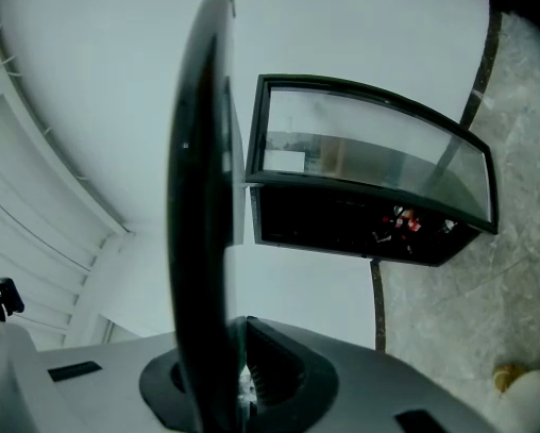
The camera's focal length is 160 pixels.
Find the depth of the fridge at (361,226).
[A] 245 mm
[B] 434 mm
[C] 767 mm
C
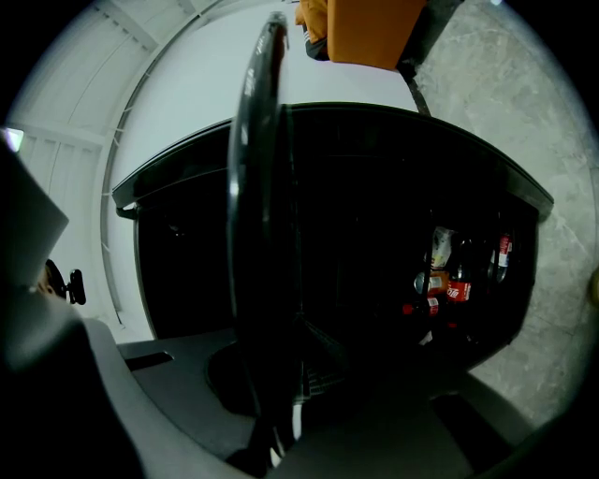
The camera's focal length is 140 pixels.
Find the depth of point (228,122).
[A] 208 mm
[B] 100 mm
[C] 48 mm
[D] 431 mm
B
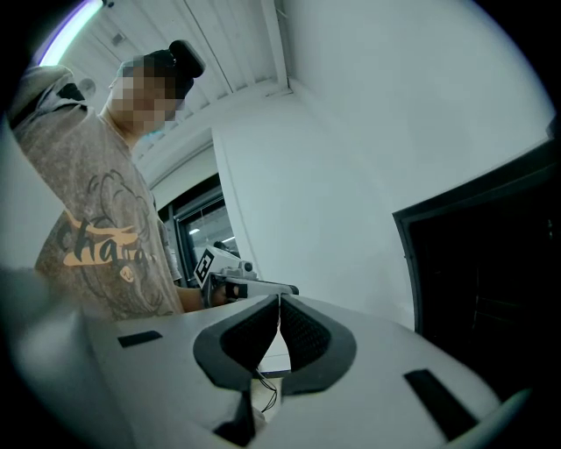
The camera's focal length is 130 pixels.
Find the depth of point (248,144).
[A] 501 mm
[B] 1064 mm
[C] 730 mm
B
